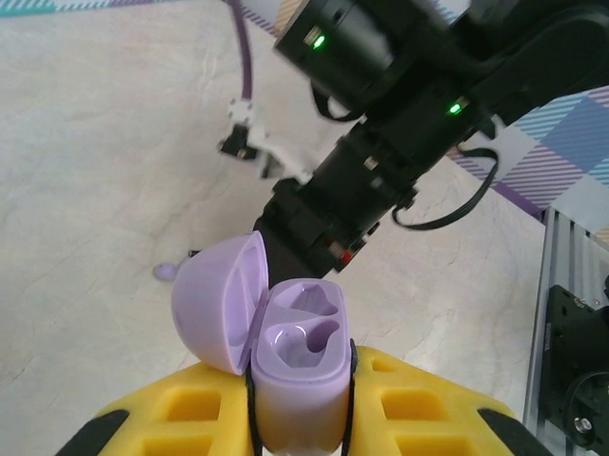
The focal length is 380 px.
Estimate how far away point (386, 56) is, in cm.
19.7
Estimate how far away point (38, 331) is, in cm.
24.5
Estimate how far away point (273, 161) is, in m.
0.27
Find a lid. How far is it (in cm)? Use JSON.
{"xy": [221, 287], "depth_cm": 6.9}
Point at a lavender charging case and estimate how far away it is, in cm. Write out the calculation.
Position in the image: (288, 330)
Edge pixels: (209, 249), (346, 422)
Apparent size = √((346 - 209)² + (422 - 249)²) = 221 px
Actual size ≈ 4.4 cm
Distance from the camera = focal length · actual size / apparent size = 380 · 4.4 / 221 = 7.6 cm
